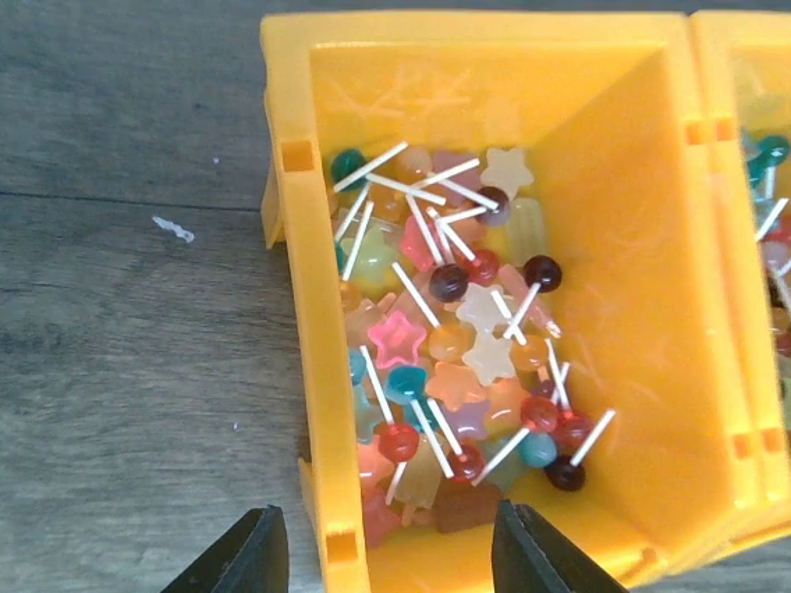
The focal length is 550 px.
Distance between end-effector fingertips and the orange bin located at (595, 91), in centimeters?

15.2

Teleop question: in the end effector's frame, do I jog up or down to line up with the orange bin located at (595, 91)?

up

